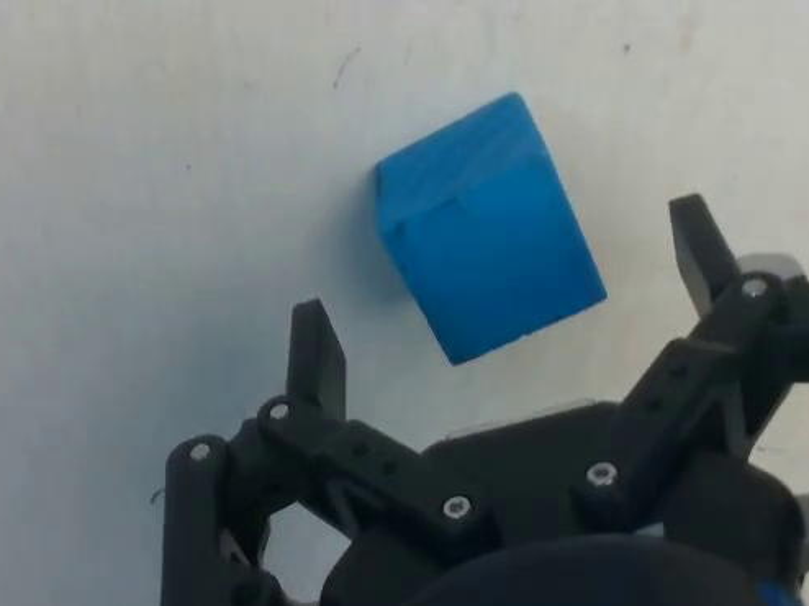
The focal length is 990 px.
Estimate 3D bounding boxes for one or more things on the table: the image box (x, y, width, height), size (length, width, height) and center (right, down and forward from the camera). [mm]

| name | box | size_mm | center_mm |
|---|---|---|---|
| blue cube | [377, 93, 229, 271] | [50, 48, 56] | [23, -24, 297] |

